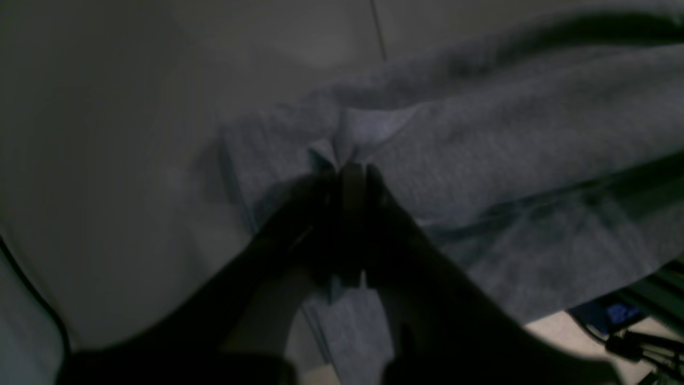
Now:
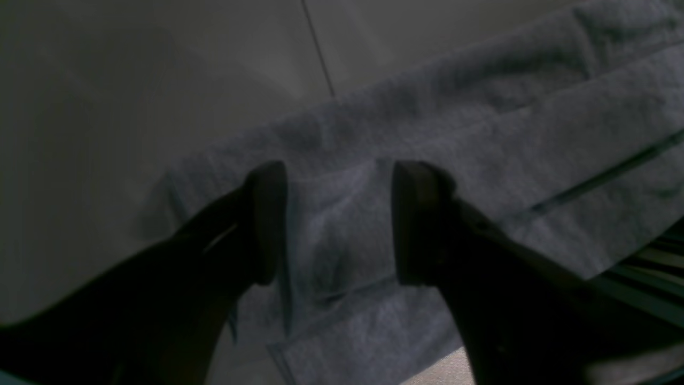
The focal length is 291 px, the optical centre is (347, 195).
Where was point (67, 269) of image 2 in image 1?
[123, 220]
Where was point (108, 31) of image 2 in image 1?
out of view
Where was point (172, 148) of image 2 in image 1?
[227, 108]
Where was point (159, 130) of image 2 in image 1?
[215, 87]
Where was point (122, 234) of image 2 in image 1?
[175, 191]
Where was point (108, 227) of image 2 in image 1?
[163, 183]
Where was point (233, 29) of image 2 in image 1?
out of view
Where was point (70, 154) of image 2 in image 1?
[127, 107]
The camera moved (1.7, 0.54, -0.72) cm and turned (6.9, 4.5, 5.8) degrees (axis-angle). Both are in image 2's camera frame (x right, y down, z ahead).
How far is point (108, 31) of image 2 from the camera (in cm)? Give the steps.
Match in image 1: out of view, so can't triangulate
Depth ~ 14.6 cm
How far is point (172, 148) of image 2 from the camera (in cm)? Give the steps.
Match in image 1: (227, 108)
Lens distortion: small
Corrected for the turn = (227, 108) rotated by (-6.9, -4.5, -5.8) degrees = (196, 156)
Disparity in x = 196 - 172 = 24 px
Pixels from centre = 196 - 347 = -151 px
Depth = (focal length * move right - pixels from centre * move ahead) / disparity = (291 * 1.7 - (-151) * (-0.72)) / 24 = (494.7 - 108.72) / 24 = 385.98 / 24 = 16.1 cm
